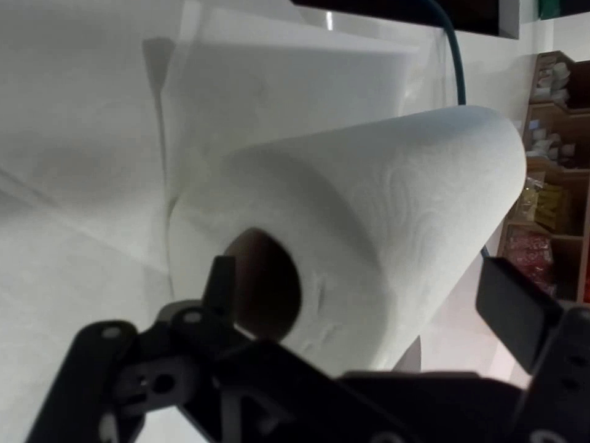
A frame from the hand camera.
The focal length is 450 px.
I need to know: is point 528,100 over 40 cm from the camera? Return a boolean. True
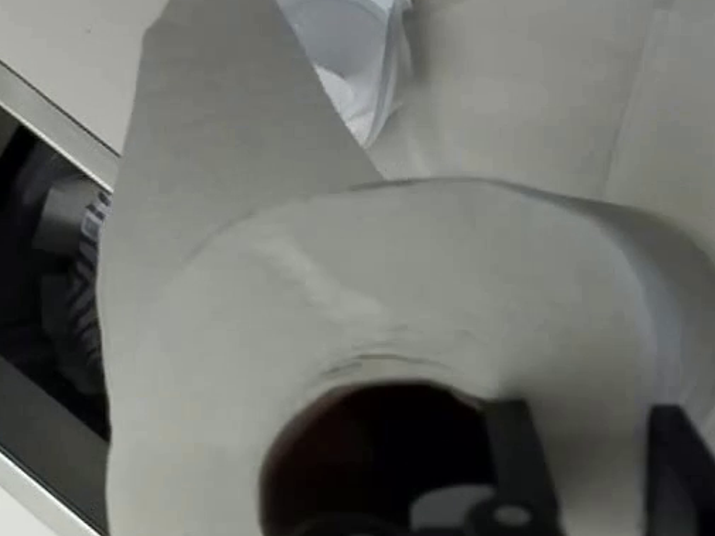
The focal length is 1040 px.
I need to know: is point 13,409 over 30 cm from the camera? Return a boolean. True
